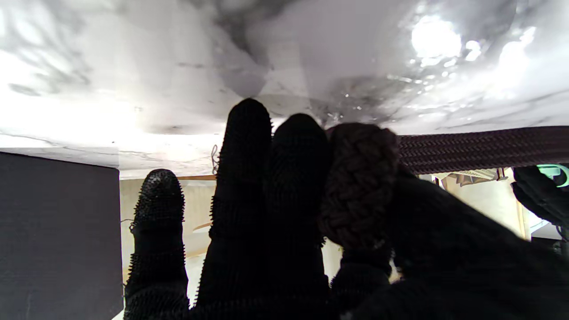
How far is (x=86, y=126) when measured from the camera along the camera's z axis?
0.101 metres

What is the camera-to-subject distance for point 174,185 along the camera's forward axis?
4.51 inches

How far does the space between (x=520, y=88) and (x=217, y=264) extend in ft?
0.452

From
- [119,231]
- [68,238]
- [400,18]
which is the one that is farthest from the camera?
[119,231]

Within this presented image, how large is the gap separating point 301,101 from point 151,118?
60mm

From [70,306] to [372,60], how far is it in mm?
245

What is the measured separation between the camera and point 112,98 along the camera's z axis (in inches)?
2.95

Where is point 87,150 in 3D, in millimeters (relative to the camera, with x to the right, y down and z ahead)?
(-120, -8, 151)

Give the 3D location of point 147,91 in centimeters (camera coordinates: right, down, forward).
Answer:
(-3.9, -2.1, 7.2)

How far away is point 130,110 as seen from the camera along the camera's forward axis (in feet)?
0.287

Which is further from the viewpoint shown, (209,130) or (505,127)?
(505,127)

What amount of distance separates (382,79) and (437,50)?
0.060ft

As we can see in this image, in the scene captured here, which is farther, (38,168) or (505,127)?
(505,127)

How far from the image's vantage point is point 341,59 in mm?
63

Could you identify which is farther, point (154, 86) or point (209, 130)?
point (209, 130)

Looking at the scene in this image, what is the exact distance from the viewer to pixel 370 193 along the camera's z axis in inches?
2.61

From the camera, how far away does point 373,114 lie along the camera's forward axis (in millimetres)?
122

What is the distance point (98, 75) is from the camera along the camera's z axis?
60mm

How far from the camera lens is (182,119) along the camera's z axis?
102 mm

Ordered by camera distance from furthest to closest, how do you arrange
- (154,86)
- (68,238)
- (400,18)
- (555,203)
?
(555,203) → (68,238) → (154,86) → (400,18)

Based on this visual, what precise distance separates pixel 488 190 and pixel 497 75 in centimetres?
270.9

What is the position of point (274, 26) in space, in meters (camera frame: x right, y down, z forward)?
(-0.001, -0.027, 0.048)
